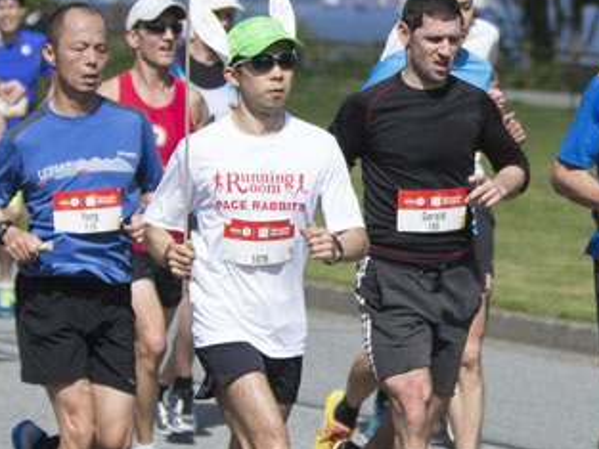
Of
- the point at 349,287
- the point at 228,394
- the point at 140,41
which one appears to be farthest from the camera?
the point at 349,287

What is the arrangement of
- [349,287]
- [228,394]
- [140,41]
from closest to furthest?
[228,394]
[140,41]
[349,287]

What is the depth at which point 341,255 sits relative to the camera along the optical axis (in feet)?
41.9

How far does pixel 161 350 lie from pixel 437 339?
140 inches

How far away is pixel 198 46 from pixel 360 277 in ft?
13.4

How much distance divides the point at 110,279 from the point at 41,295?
0.25 metres

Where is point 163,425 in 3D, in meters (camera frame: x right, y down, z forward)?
(-0.63, 0.93, 19.95)

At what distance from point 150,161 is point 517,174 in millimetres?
1294

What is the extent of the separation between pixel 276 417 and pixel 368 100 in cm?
218

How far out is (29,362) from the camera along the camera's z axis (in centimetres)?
1415

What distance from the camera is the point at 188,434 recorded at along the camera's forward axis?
65.4 ft

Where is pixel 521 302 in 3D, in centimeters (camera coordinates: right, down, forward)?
(143, 51, 2756)

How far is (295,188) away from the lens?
12.9 m

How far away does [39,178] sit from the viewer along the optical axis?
14472 mm

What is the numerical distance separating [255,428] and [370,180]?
94.5 inches

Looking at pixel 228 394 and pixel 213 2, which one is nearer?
pixel 228 394

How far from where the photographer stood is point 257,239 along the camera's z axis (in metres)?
12.9

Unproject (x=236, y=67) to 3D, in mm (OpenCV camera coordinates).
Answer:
(-189, -470, 12850)

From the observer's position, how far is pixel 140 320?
17.8 metres

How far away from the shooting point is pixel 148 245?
515 inches

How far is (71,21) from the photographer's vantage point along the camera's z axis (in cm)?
1454

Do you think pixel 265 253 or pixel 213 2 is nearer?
pixel 265 253
